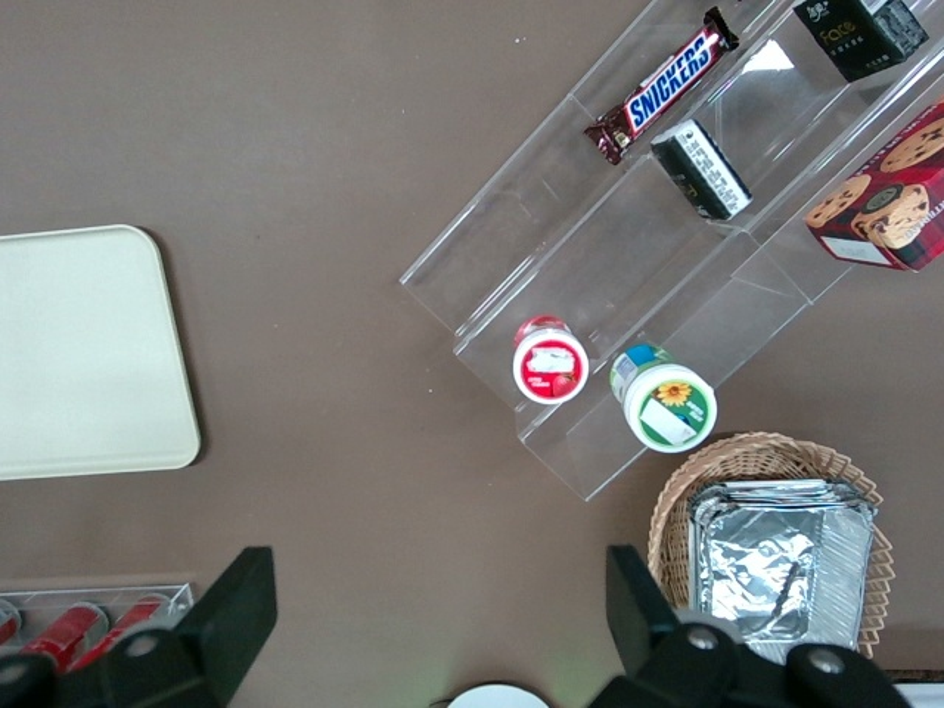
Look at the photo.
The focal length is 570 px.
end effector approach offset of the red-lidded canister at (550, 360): 265 millimetres
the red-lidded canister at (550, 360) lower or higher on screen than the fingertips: higher
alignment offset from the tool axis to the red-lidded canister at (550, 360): 61 millimetres to the right / 15 millimetres up
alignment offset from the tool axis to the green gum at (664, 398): 124 millimetres to the right / 0 millimetres up
